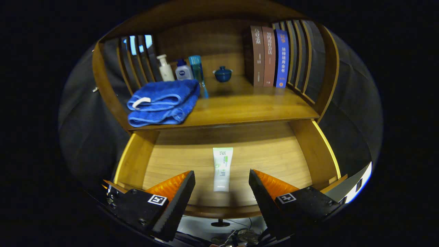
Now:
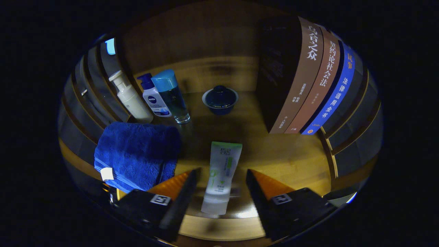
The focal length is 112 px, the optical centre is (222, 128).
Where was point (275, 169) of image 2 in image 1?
[260, 98]
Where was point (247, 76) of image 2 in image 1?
[237, 64]
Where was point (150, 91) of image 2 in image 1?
[182, 67]
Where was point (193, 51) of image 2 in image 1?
[206, 51]
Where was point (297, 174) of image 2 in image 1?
[277, 101]
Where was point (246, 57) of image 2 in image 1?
[235, 53]
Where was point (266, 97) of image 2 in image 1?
[249, 71]
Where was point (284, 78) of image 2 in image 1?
[251, 54]
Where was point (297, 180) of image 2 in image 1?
[279, 103]
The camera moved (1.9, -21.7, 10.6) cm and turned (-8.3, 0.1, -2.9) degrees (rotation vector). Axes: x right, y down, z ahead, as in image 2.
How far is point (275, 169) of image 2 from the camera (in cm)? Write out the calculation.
Same point in image 1: (260, 98)
Lens distortion: too large to triangulate
Depth ≈ 17.1 cm
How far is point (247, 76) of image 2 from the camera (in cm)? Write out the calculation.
Same point in image 1: (237, 64)
Lens distortion: too large to triangulate
Depth ≈ 26.3 cm
